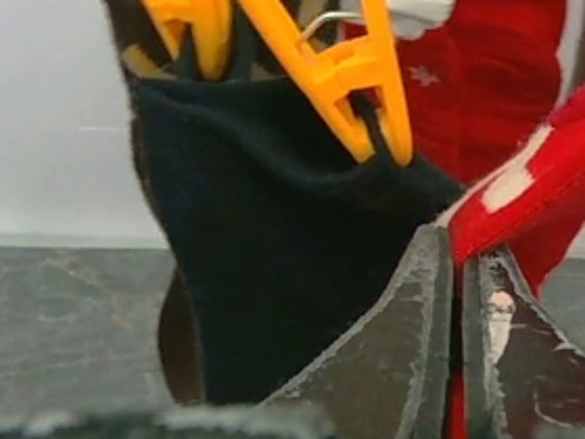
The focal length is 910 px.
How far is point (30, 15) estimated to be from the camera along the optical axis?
2.104 ft

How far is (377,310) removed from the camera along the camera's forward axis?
0.107 m

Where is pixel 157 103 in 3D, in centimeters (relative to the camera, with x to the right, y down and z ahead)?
(-3.1, -2.8, 22.4)

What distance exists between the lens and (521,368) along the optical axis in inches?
3.40

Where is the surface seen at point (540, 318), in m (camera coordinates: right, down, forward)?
(0.028, 0.011, 0.101)

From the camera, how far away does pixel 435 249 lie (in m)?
0.129

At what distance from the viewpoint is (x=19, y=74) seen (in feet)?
2.195

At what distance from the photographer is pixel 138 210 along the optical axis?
729mm

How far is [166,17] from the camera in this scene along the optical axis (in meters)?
0.235

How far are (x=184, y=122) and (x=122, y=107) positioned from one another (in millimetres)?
469

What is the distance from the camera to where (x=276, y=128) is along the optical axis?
21.8cm

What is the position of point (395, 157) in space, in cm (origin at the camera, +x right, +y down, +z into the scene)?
(2.4, -1.4, 21.0)

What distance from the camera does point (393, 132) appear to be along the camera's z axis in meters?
0.209

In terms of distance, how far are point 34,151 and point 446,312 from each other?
635mm
